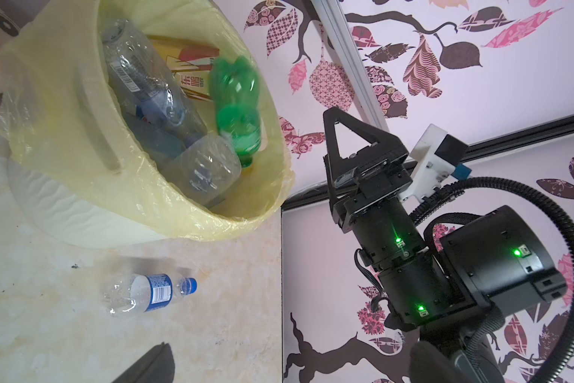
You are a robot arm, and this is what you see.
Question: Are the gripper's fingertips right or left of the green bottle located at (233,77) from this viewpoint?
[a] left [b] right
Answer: [b] right

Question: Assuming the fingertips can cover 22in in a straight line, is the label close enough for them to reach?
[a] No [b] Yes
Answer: [b] Yes

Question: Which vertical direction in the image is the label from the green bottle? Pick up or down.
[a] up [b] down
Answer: [b] down

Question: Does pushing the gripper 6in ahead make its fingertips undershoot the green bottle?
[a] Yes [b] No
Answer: [a] Yes

